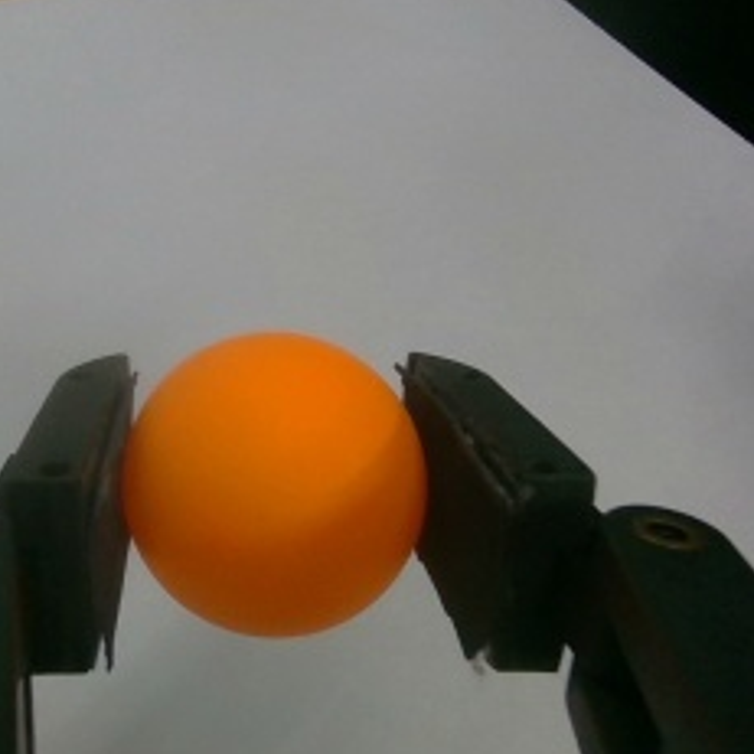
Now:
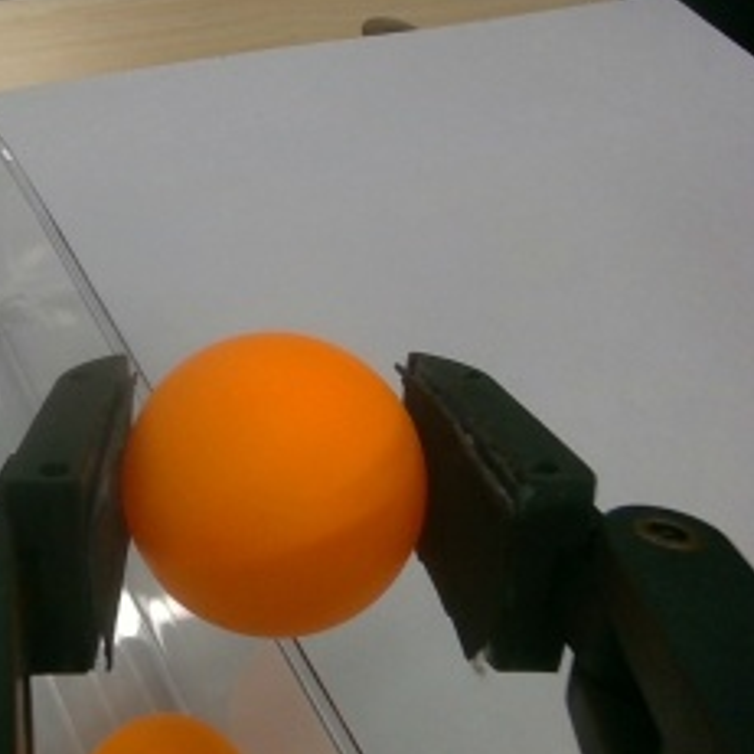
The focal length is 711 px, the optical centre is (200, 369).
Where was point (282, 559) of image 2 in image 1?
moved
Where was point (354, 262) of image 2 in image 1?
[111, 237]
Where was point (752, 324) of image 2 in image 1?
[541, 266]
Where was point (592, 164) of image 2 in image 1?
[384, 107]
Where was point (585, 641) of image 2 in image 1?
on the gripper
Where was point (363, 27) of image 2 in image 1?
out of view
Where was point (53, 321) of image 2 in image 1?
out of view
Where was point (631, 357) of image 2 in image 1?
[418, 314]
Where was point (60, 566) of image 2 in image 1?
on the gripper
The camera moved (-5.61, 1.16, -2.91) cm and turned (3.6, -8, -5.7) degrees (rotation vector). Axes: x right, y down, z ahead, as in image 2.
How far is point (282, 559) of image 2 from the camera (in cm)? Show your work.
Same point in image 1: it moved, so can't triangulate
Depth: about 7.6 cm
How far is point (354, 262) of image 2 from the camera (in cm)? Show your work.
Same point in image 1: (111, 237)
Lens distortion: small
Without the rotation = (111, 237) rotated by (-3.6, 8, 5.7) degrees = (222, 280)
Disparity in x = 222 - 354 = -132 px
Pixels from centre = 222 - 200 = 22 px
Depth = (focal length * move right - pixels from centre * move ahead) / disparity = (711 * (-5.61) - 22 * (-2.91)) / (-132) = (-3988.71 - (-64.02)) / (-132) = -3924.69 / (-132) = 29.7 cm
